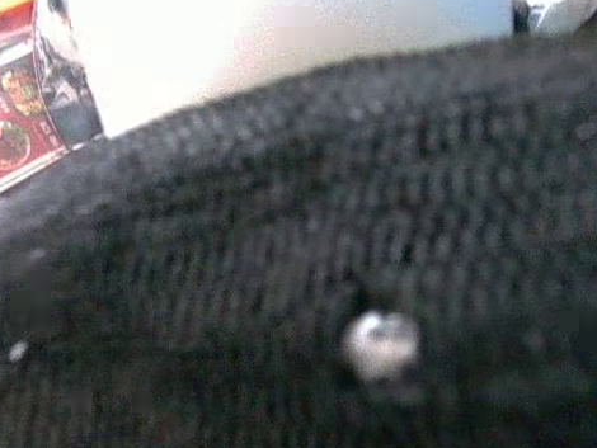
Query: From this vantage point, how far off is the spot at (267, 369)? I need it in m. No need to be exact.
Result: About 0.06 m.
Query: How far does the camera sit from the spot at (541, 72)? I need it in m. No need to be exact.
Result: About 0.06 m.
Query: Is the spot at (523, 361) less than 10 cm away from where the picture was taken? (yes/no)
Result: Yes.
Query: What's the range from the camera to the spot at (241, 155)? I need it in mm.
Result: About 62 mm.
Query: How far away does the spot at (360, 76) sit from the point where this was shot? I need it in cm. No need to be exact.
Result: About 7 cm.
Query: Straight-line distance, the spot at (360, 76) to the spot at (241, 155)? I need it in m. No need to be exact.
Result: About 0.02 m.
